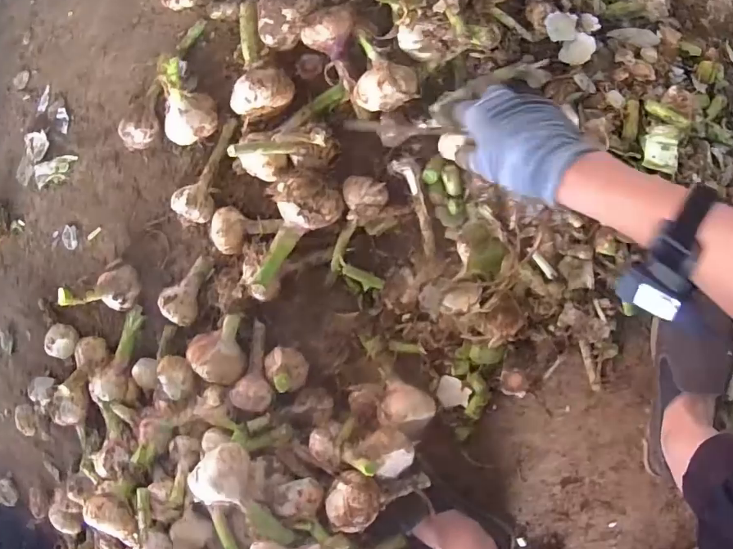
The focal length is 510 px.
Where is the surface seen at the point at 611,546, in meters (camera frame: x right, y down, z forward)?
(0.303, 0.344, 0.515)

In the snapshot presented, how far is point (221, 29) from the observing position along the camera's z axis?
1.771 feet

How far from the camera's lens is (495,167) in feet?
1.258

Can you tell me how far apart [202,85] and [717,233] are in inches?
21.67

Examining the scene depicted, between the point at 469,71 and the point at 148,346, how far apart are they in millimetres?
498

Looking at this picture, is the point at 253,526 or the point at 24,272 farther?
the point at 24,272

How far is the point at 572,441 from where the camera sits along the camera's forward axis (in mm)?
509

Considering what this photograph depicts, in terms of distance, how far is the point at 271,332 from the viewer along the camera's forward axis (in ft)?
1.835

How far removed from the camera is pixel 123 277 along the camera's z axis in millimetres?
573

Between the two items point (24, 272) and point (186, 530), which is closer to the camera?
point (186, 530)

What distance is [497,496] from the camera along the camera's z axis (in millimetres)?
532

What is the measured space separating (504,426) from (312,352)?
0.227 m

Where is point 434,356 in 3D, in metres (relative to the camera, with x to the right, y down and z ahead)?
(0.071, 0.086, 0.521)

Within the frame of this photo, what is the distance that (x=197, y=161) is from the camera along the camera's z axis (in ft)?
1.840

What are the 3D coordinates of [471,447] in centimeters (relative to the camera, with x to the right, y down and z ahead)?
(11.3, 19.1, 52.5)

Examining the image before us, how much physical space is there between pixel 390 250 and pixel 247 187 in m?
0.179

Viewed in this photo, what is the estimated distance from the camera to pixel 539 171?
358 mm

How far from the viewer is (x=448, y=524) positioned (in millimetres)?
470

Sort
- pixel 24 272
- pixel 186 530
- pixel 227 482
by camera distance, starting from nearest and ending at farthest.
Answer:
1. pixel 227 482
2. pixel 186 530
3. pixel 24 272

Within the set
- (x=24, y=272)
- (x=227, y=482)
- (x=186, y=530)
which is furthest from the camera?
(x=24, y=272)

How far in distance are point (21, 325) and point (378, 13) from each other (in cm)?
67.7

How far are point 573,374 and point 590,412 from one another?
0.055 metres
